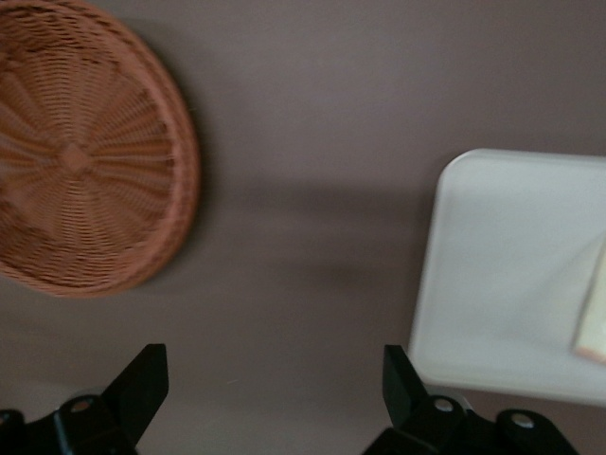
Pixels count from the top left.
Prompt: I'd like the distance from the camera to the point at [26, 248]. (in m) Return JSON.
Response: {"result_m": 0.409}

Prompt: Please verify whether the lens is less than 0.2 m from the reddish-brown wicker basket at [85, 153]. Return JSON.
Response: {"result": false}

